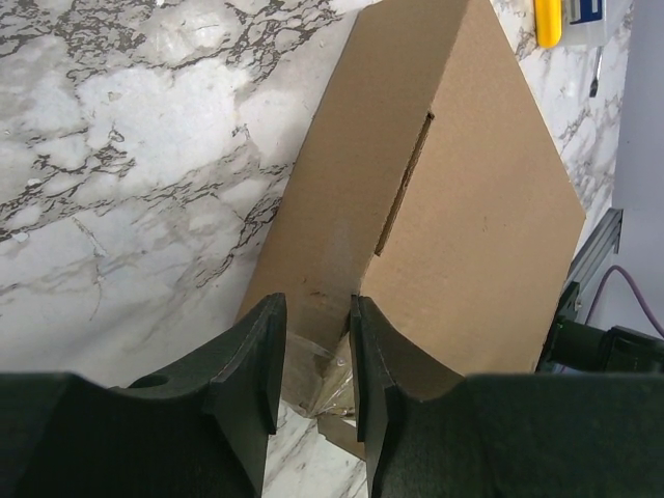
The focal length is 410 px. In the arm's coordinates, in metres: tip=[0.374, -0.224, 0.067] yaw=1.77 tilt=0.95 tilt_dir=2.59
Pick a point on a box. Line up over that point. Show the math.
Box: pixel (432, 204)
Where the gripper would land: (240, 275)
Gap right in the picture ≈ 0.051 m
Gap up in the picture ≈ 0.035 m
Picture right, in the arm's axes = (cos(yaw), sin(yaw)) = (cos(1.77), sin(1.77)) = (-0.198, 0.980)
Picture up, in the arm's axes = (-sin(yaw), cos(yaw)) = (-0.980, -0.198)
Move = gap right · picture right + gap up · picture up = 0.051 · (-0.198, 0.980) + 0.035 · (-0.980, -0.198) = (-0.044, 0.043) m
Goal = tip + move = (0.374, -0.224) + (-0.044, 0.043) = (0.330, -0.181) m
Distance to move = √((-0.044)² + 0.043²) = 0.062 m
Lined up to begin with (within 0.02 m)? 0.062 ≥ 0.02, so no
